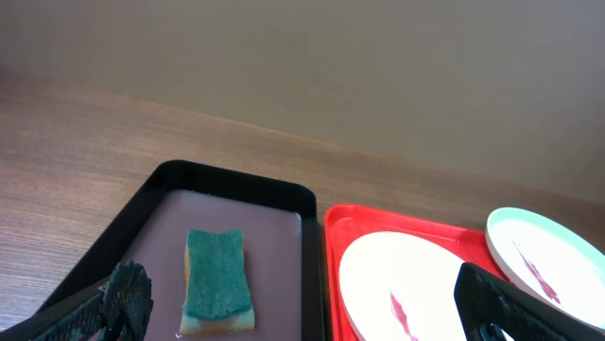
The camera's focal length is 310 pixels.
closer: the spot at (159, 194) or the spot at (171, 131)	the spot at (159, 194)
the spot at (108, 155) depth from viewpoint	40 cm
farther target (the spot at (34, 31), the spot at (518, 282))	the spot at (34, 31)
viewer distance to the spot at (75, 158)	38 cm
